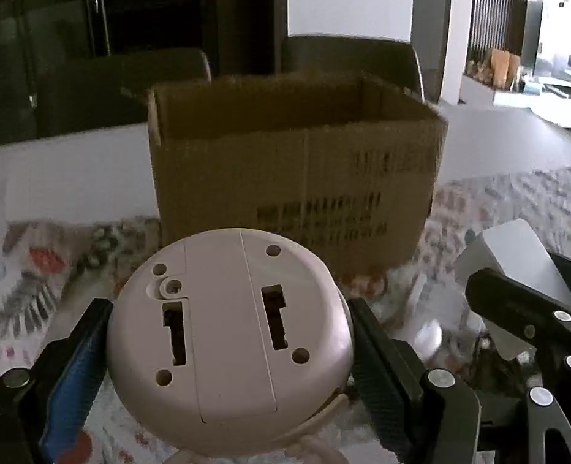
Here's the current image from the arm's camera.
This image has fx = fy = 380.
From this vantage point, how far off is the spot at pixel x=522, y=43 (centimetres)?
roughly 245.8 centimetres
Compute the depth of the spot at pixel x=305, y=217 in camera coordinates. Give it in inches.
roughly 11.6 inches
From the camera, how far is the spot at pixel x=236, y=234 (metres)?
roughly 0.113 metres
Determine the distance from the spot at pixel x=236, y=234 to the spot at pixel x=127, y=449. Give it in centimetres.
roughly 19.6 centimetres
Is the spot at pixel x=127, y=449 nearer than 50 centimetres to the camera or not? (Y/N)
Y
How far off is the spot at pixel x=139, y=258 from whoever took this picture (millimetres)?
roughly 355 millimetres
